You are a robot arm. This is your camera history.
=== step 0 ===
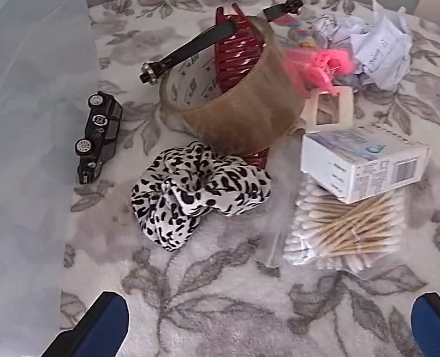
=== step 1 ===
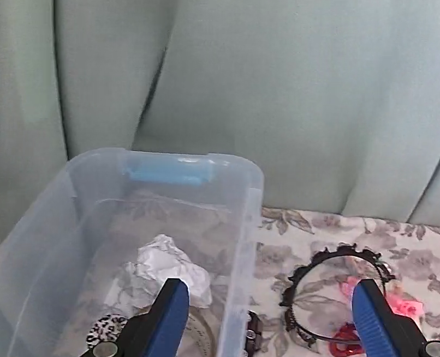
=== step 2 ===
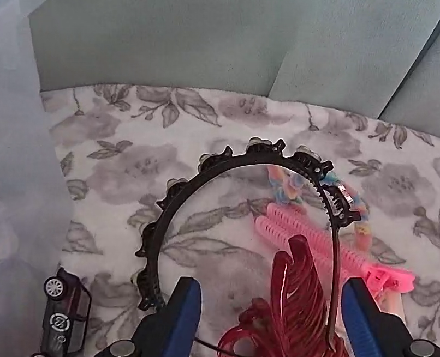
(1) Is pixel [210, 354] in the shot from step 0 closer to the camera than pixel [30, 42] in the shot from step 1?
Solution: Yes
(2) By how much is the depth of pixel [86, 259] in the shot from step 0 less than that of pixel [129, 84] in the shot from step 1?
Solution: 0.104 m
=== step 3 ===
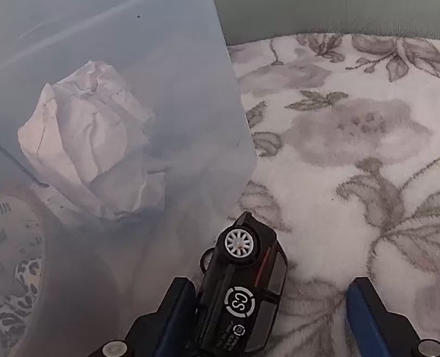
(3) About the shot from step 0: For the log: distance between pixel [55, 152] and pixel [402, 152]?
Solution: 0.220 m
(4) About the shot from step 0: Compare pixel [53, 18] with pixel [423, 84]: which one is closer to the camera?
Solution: Pixel [53, 18]
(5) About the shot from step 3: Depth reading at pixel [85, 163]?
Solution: 0.122 m
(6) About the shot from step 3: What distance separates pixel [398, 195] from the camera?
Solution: 0.139 m
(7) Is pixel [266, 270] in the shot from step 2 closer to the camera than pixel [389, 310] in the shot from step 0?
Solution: No
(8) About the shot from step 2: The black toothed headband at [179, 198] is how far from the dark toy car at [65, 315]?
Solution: 0.104 m
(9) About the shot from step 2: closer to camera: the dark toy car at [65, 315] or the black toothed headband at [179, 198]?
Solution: The dark toy car
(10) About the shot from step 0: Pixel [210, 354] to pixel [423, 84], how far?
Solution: 0.314 m
